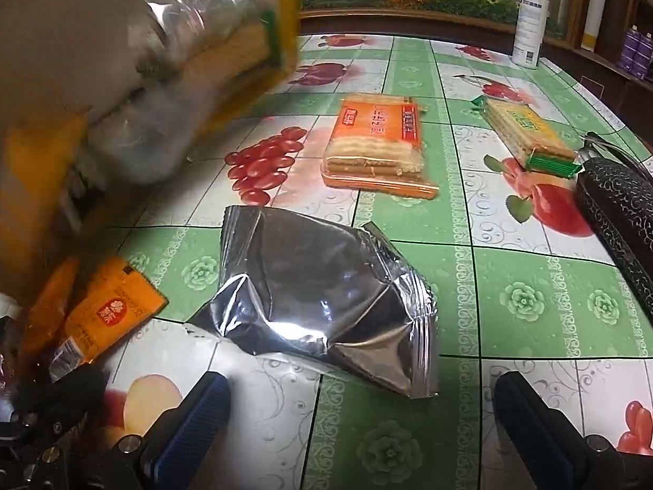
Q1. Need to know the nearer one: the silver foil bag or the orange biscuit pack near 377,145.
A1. The silver foil bag.

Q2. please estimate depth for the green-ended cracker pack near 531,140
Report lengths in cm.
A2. 18.6 cm.

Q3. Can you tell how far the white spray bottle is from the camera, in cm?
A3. 33.1 cm.

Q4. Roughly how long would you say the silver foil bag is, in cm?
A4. 8.8 cm.

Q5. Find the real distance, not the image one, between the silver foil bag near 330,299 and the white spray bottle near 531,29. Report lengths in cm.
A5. 52.4 cm.

